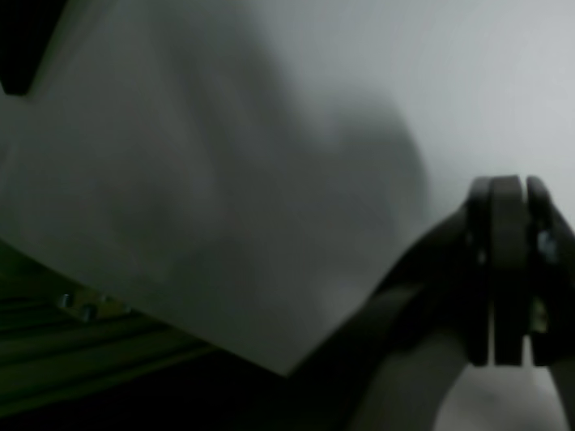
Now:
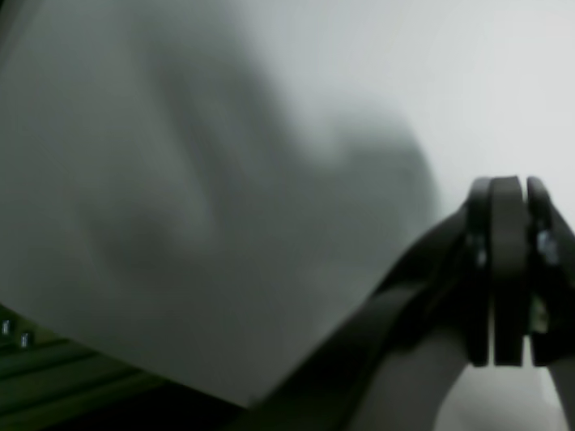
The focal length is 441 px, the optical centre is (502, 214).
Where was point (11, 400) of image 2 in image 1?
[79, 374]
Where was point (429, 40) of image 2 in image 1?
[538, 50]
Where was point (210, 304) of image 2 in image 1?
[295, 296]
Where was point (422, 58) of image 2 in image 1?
[530, 68]
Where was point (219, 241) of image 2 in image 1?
[306, 236]
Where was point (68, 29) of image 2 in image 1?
[159, 17]
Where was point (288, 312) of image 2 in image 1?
hidden
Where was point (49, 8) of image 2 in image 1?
out of view
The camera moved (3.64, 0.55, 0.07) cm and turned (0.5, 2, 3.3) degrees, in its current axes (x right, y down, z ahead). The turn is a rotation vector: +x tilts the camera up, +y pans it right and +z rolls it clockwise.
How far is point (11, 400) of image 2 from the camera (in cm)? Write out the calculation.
Match in image 1: (79, 374)
Lens distortion: too large to triangulate
Depth by eye ≈ 31.0 cm
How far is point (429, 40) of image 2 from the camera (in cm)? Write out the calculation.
Match in image 1: (538, 50)
Lens distortion: small
Without the rotation = (538, 50) rotated by (-0.5, -2, -3.3) degrees = (513, 53)
Disparity in x = 513 - 429 = 84 px
Pixels from centre = 513 - 502 = 11 px
Depth = (focal length · move right - pixels from centre · move ahead) / disparity = (441 · 3.64 - 11 · 0.07) / 84 = (1605.24 - 0.77) / 84 = 1604.47 / 84 = 19.1 cm
